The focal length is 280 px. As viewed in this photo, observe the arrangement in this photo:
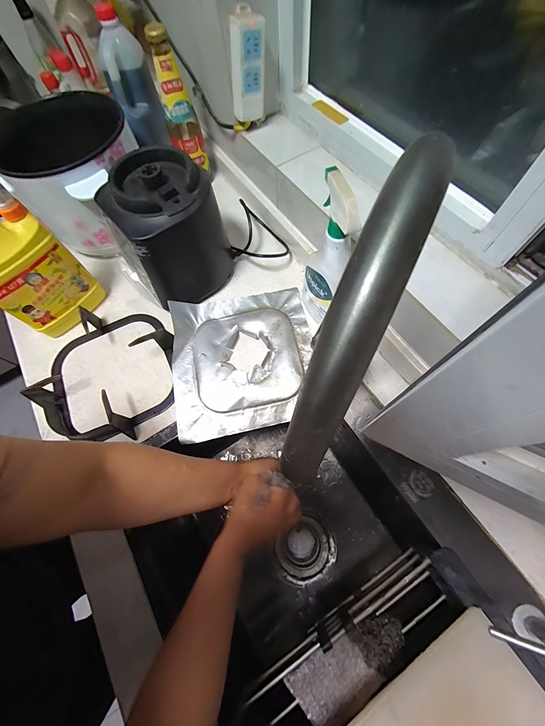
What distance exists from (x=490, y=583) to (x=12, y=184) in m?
0.999

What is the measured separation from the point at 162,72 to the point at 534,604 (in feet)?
3.475

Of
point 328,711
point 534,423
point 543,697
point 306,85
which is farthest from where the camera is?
point 306,85

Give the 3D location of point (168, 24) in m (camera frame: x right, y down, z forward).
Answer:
(-0.200, -0.648, 0.545)

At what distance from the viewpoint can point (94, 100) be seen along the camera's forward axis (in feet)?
2.052

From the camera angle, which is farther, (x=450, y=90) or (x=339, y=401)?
(x=450, y=90)

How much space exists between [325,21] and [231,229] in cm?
37.2

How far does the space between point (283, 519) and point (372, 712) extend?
0.748ft

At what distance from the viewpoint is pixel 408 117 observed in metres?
0.754

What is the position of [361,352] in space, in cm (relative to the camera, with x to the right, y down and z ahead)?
(3.2, -0.4, 10.3)

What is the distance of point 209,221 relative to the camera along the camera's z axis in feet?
1.551

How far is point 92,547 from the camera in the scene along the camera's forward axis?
0.414m

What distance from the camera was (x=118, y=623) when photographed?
39.0 cm

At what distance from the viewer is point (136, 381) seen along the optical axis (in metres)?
0.526

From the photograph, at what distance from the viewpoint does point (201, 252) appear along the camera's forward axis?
49.7cm

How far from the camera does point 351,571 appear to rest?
0.570 meters

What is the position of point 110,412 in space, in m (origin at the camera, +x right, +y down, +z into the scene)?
(-0.249, 0.076, 0.435)

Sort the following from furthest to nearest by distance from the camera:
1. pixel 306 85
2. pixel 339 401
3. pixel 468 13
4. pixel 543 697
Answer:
1. pixel 468 13
2. pixel 306 85
3. pixel 543 697
4. pixel 339 401

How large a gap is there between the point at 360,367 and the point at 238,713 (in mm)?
524

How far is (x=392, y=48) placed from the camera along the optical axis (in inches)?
25.26

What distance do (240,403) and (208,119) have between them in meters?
0.681

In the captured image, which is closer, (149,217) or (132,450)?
(132,450)

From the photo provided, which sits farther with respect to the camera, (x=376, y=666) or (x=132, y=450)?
(x=376, y=666)
